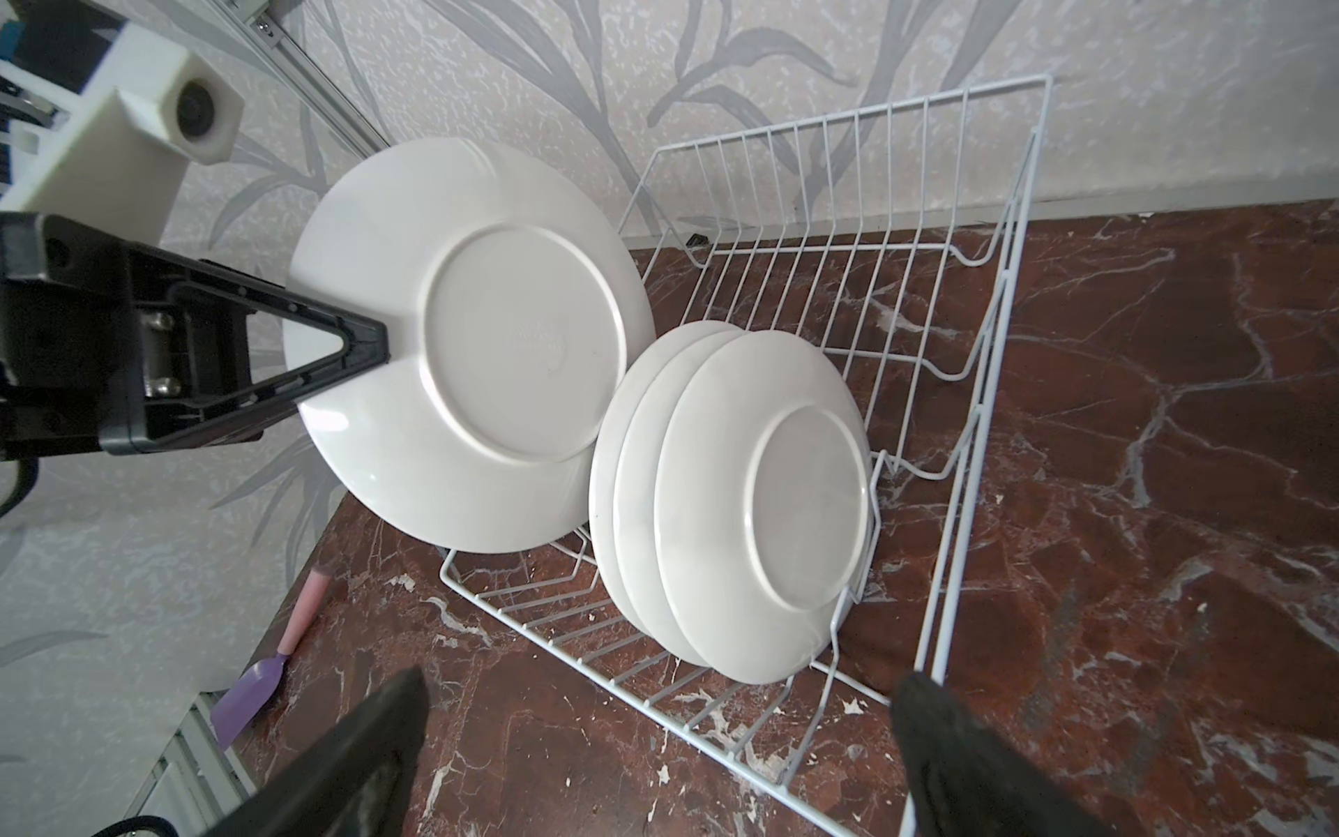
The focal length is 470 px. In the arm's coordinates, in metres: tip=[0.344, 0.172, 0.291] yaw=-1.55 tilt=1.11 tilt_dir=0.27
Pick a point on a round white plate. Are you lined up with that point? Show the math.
Round white plate: at (453, 239)
Where the gripper would land if it went straight down: (841, 730)
Gap right in the image ~ -0.090 m
Gap up in the image ~ 0.173 m
Image right, in the arm's axes = (cos(yaw), sin(yaw)) = (cos(-1.55), sin(-1.55)) = (0.021, -1.000)
Image up, in the arm's axes = (-sin(yaw), cos(yaw)) = (1.000, 0.021)
Move = gap right * image right + gap up * image up = -0.090 * (0.021, -1.000) + 0.173 * (1.000, 0.021) = (0.171, 0.094) m
New position = tip + move = (0.344, 0.172) + (0.171, 0.094) = (0.515, 0.266) m
Distance to move = sqrt(0.171**2 + 0.094**2) = 0.195 m
Lined up (within 0.02 m)? 0.195 >= 0.02, so no
